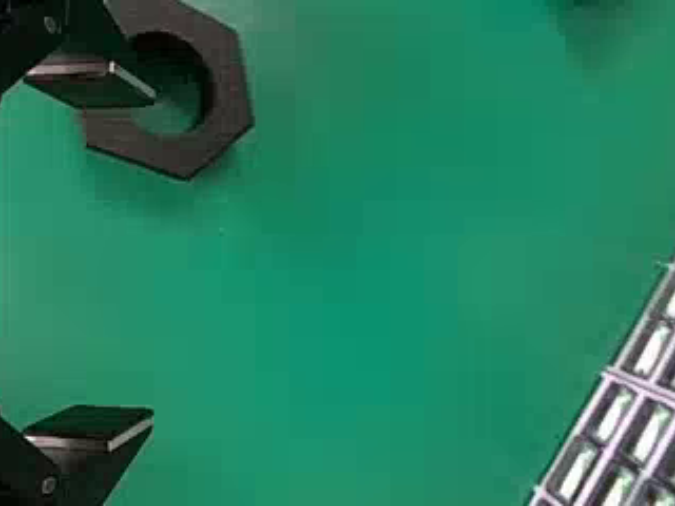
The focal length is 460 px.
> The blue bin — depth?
Not in the image
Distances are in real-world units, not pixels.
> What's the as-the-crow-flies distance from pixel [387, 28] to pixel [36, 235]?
Approx. 274 millimetres
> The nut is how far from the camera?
Approx. 253 millimetres
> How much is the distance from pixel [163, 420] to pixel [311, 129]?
Approx. 229 millimetres
